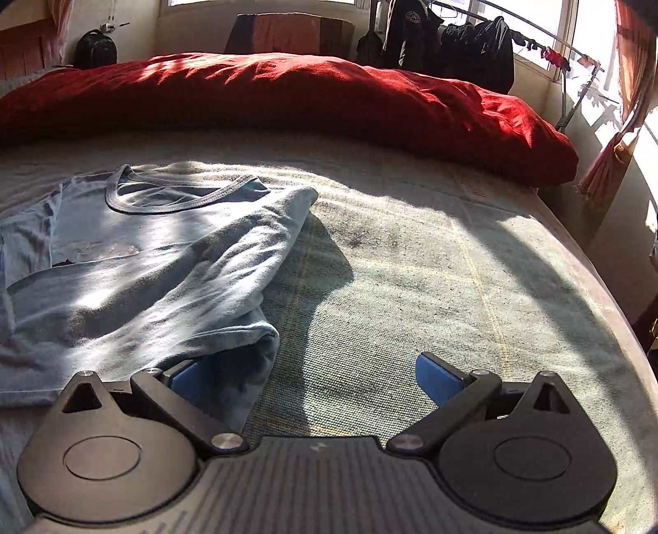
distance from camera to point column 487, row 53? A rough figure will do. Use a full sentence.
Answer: The range from the camera to point column 487, row 53 is 104 centimetres.
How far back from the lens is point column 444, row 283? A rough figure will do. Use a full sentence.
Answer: The range from the camera to point column 444, row 283 is 24 centimetres.
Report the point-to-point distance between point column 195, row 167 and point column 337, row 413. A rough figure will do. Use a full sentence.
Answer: The real-world distance between point column 195, row 167 and point column 337, row 413 is approximately 34 centimetres.
